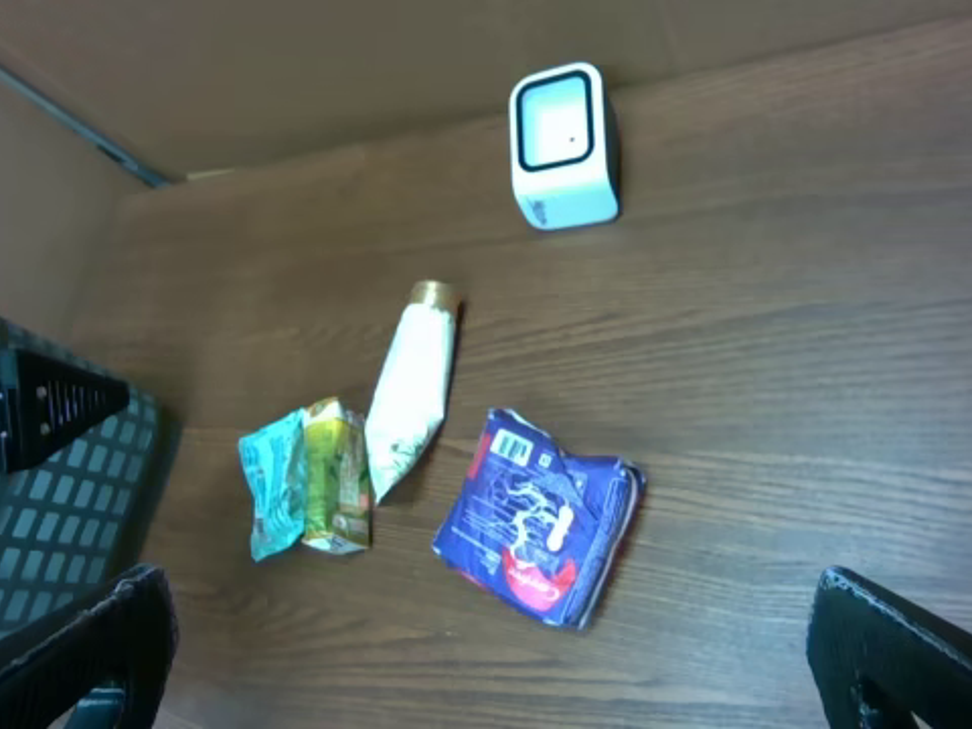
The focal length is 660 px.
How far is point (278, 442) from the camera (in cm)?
65.6
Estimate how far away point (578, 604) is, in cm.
44.8
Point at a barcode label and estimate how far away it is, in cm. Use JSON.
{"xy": [509, 446], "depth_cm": 50.2}
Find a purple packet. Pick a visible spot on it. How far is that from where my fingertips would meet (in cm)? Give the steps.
Where the fingertips would meet: at (486, 602), depth ≈ 9.5 cm
Purple packet: at (531, 533), depth ≈ 46.4 cm
Ahead = object depth − fingertip depth = 46.4 − 9.5 = 36.9 cm
Right of the fingertips ≈ 3.1 cm
Down from the fingertips ≈ 8.7 cm
Straight-line distance = √(ahead² + right² + down²) = √(36.9² + 3.1² + 8.7²) = 38.0 cm
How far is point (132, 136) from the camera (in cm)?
95.4
